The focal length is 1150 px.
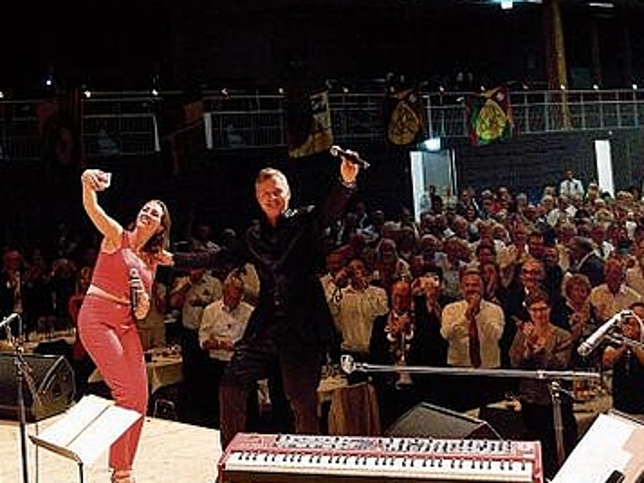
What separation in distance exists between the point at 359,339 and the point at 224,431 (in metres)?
3.05

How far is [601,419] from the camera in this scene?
348cm

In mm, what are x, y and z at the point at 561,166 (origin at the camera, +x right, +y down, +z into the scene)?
(4377, -1371, 21828)

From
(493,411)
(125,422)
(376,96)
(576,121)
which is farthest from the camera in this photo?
(576,121)

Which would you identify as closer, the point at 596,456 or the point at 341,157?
the point at 596,456

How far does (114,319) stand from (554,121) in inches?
685

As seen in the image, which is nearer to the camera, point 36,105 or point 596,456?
point 596,456

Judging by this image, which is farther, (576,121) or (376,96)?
(576,121)

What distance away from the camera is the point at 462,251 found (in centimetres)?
989

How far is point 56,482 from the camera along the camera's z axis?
5815 mm

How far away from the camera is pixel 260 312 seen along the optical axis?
535 cm

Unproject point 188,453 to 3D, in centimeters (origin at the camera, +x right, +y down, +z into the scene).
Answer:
(-75, 119, 637)

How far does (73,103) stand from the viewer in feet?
43.8

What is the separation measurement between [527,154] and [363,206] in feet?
17.1

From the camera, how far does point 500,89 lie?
56.6 feet

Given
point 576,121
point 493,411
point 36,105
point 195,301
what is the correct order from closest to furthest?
point 493,411
point 195,301
point 36,105
point 576,121

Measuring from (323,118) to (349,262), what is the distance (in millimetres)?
6333

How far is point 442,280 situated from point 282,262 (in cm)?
456

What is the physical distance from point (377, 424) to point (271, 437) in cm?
226

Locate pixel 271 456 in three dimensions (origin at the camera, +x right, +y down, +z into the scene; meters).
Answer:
(-0.17, 0.72, 3.80)

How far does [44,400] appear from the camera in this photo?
23.1ft

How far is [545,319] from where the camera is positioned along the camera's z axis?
668 cm

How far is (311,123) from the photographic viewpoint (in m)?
14.6
